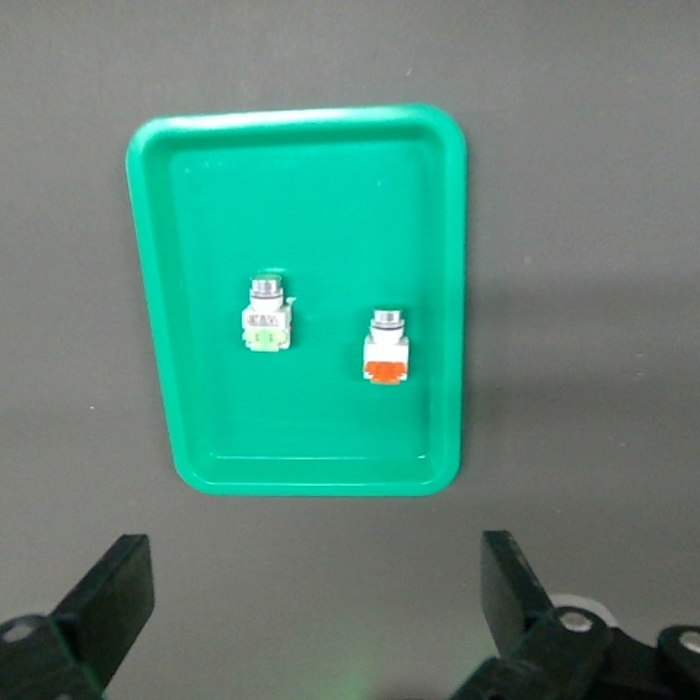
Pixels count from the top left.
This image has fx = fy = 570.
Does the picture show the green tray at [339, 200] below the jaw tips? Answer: no
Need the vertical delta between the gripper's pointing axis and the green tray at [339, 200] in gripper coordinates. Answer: 16.3 cm up
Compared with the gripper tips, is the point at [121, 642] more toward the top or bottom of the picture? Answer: bottom
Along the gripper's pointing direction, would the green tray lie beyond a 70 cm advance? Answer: no
